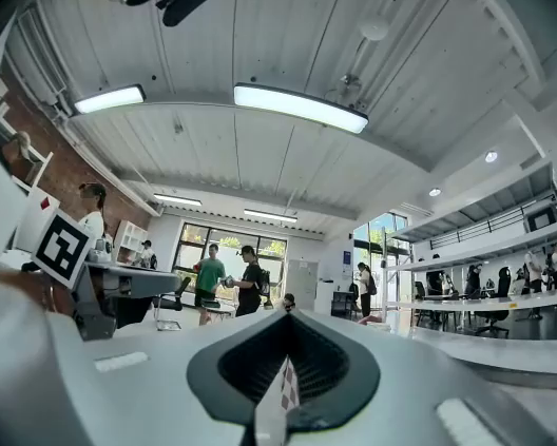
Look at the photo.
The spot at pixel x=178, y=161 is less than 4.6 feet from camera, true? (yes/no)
no
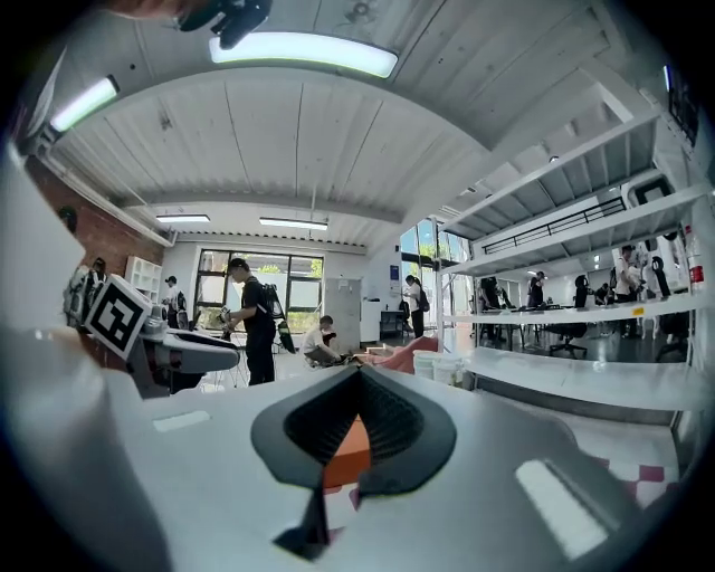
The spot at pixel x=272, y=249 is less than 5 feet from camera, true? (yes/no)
no
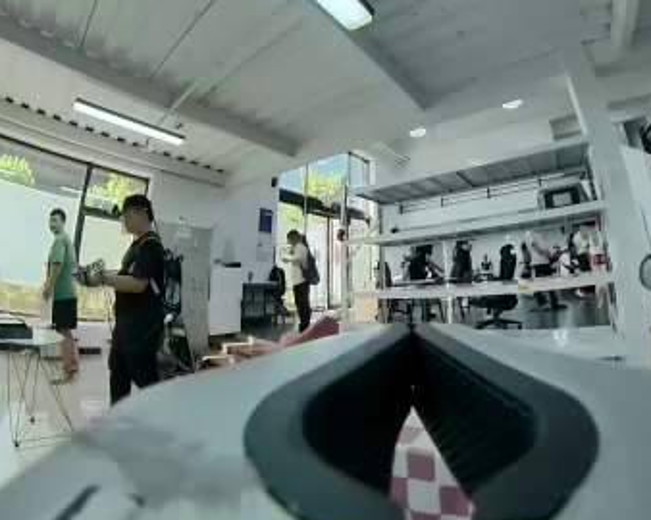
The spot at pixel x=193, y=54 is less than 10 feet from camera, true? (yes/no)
yes
